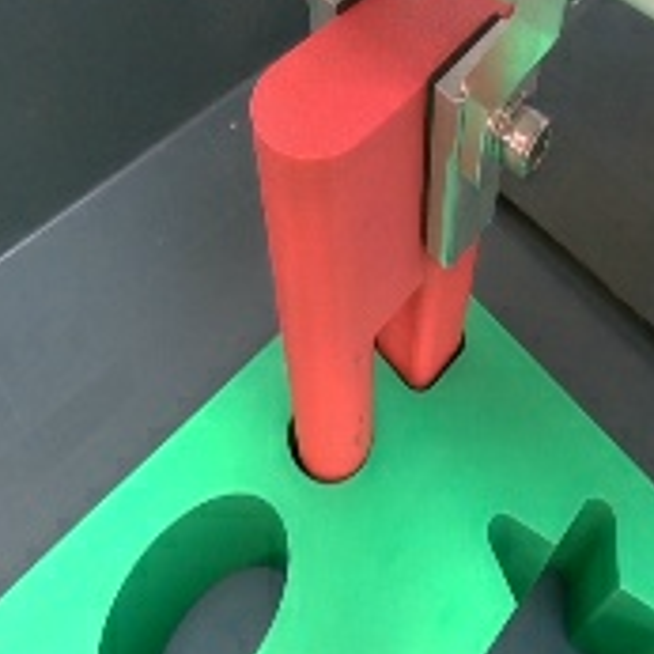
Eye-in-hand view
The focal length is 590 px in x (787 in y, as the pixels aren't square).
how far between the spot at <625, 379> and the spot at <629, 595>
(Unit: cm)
Approximately 10.5 centimeters.
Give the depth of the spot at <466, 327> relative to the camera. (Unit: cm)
That's 20.2 centimeters.
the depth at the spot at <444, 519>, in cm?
Depth: 17.3 centimeters.
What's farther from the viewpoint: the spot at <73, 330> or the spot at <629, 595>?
The spot at <73, 330> is the more distant one.
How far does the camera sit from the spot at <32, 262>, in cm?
Maybe 28.7 centimeters.
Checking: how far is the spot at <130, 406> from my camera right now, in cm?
That's 25.0 centimeters.
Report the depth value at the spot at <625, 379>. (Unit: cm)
24.8 centimeters.
